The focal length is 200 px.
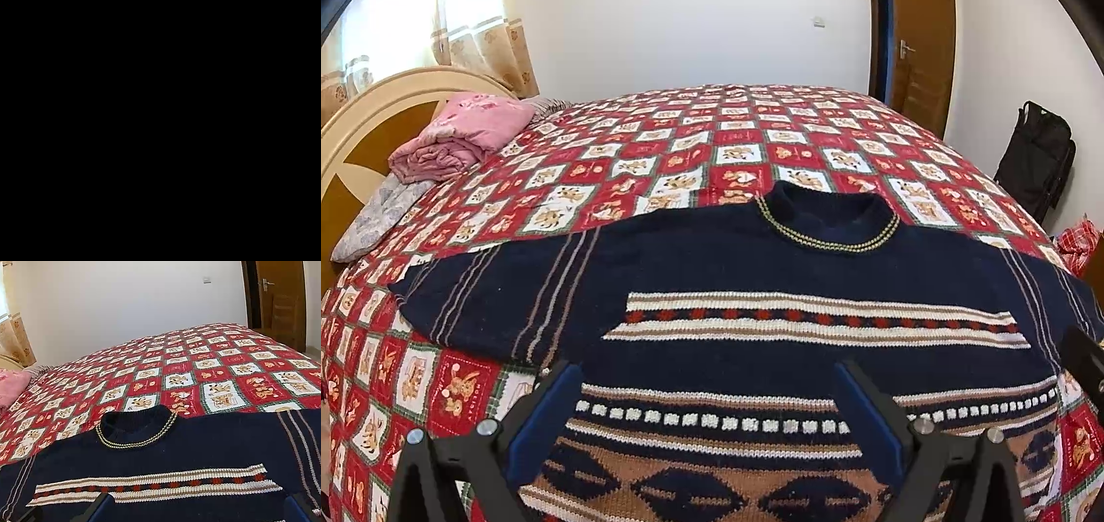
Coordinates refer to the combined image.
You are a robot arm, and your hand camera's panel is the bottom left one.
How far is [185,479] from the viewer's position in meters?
0.247

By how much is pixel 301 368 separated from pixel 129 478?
0.541 m

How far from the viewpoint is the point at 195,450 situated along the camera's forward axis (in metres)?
0.286

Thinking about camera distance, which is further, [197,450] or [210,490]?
[197,450]

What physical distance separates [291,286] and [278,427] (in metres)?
2.444

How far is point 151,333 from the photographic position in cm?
220.6

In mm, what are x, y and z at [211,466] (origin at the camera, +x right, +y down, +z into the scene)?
(68, 100, 252)

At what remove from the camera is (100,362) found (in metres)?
1.108

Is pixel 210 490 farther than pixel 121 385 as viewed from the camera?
No

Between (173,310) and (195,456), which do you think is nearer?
(195,456)

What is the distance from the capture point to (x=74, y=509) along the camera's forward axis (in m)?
0.243

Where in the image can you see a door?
(276, 274)

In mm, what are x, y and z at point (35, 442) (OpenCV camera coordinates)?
(-372, 120, 501)

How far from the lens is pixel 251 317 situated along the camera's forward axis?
2211 mm

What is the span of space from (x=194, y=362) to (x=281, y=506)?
0.547m

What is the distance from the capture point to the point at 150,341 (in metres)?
1.280

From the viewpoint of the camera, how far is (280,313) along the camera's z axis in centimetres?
190.1

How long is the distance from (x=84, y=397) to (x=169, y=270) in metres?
1.917
